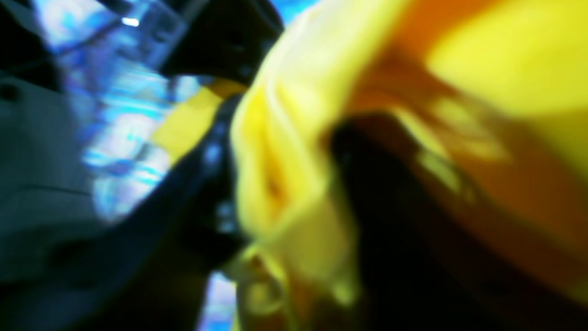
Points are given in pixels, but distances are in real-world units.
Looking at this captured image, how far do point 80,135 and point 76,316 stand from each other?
0.250 meters

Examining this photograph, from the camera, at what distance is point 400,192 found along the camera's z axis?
8.0 centimetres

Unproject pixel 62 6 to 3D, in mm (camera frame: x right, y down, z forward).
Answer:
(-176, -121, 286)

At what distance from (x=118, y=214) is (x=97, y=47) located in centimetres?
12.1

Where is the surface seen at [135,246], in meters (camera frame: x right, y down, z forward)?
(-0.027, 0.014, 0.066)

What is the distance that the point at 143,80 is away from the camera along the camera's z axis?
10.06 inches

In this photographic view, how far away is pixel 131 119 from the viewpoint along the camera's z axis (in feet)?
0.835

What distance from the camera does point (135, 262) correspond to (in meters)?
0.062

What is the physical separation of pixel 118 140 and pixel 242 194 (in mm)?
194

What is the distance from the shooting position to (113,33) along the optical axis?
268mm

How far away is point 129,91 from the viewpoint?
0.845 feet

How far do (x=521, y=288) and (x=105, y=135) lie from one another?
26.0 cm

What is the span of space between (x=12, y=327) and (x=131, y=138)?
0.221 m

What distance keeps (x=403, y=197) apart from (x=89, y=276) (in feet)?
0.188

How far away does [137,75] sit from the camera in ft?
0.845

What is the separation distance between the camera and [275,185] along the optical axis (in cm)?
9.3

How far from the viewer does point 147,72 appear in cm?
25.6

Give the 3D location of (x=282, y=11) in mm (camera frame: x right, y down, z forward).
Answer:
(-7, -94, 233)
